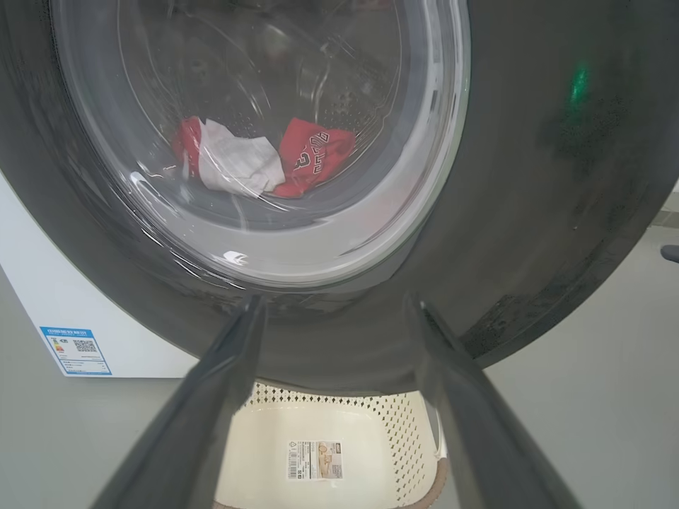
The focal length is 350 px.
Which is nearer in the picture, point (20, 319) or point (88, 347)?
point (88, 347)

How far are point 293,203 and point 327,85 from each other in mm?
141

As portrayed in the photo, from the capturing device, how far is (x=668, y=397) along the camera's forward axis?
27.49 inches

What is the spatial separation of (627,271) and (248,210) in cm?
127.1

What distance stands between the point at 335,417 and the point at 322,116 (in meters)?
0.458

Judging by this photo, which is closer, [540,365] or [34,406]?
[34,406]

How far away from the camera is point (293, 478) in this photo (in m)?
0.471

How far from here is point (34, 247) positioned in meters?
0.379

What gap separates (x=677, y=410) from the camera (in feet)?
2.212

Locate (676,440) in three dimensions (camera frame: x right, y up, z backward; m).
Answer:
(0.647, -0.355, -0.612)

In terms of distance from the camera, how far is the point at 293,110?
42.7 cm

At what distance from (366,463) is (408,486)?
85 millimetres

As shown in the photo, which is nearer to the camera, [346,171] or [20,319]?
[346,171]

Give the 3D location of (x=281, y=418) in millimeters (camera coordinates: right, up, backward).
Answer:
(-93, -268, -543)

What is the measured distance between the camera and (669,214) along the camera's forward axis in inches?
55.92

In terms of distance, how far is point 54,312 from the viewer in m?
0.438

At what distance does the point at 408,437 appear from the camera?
18.53 inches
